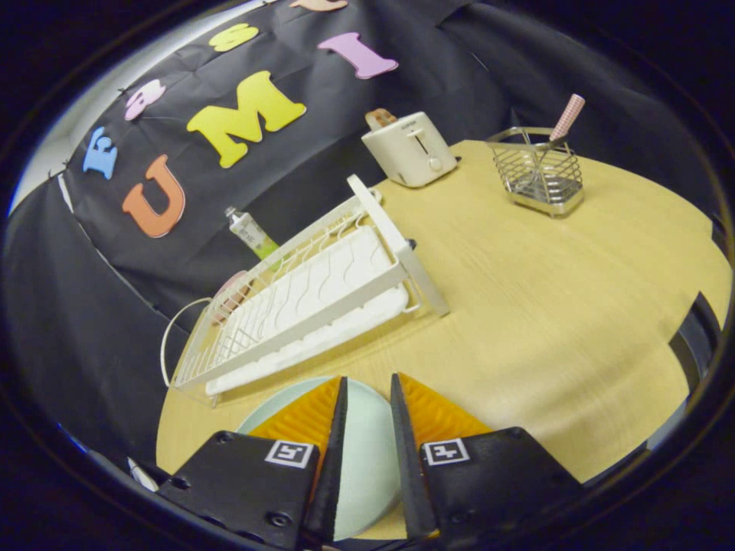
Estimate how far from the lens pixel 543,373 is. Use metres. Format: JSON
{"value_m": 0.124}
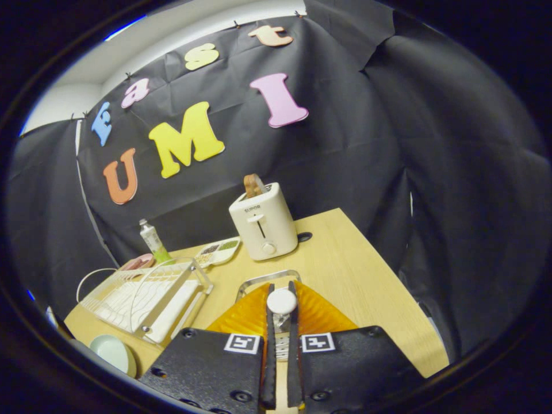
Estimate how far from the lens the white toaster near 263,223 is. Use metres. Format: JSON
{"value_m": 0.388}
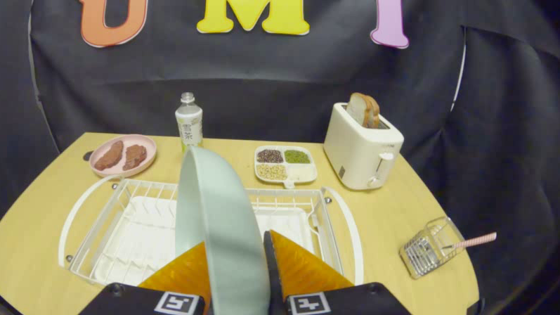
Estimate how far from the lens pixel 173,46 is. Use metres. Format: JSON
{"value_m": 0.561}
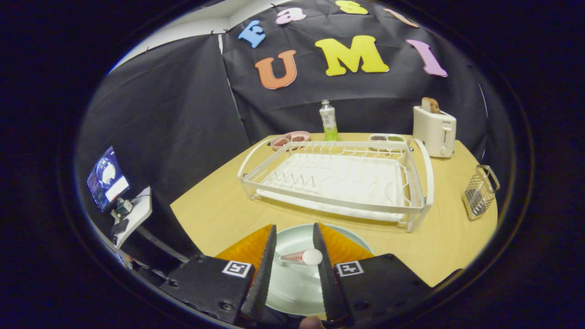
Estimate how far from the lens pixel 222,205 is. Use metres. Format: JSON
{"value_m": 0.370}
